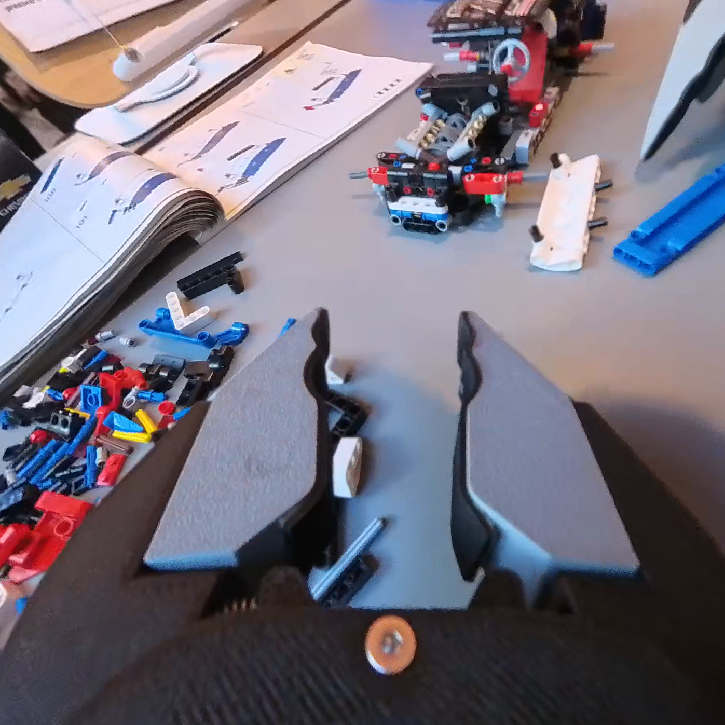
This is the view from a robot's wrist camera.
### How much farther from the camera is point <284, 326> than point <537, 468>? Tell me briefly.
About 16.7 cm.

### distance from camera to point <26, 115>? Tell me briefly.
192.3 cm or so.

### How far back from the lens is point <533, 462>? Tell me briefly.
Point <533, 462> sits about 7.6 cm away.

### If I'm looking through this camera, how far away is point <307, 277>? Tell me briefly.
Around 26.8 cm.

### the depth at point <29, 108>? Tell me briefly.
I'd estimate 196.9 cm.

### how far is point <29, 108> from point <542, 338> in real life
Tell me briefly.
It comes to 261.4 cm.

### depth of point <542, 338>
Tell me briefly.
It's about 19.3 cm away.

